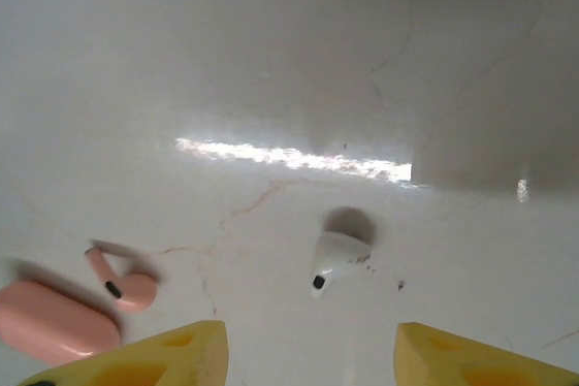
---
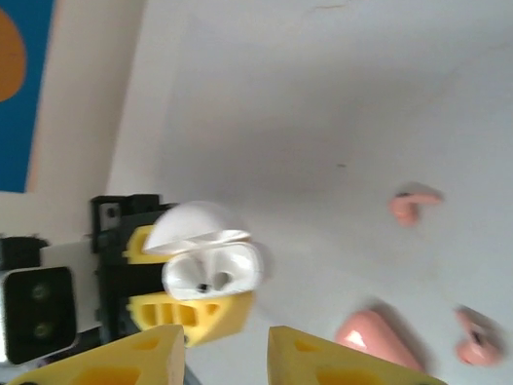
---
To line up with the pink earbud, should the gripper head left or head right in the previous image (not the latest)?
left
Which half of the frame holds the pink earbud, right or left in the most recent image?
right
